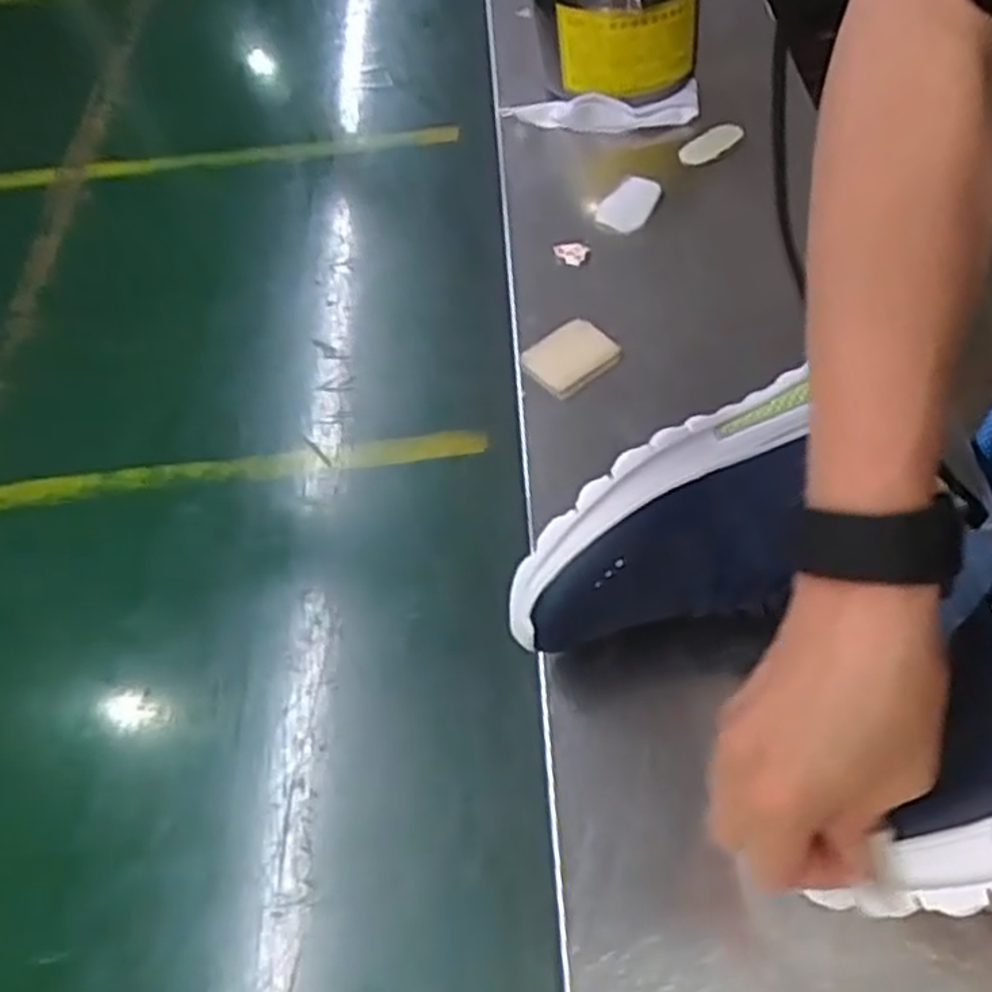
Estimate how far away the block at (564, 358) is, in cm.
59.3
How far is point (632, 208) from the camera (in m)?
0.686
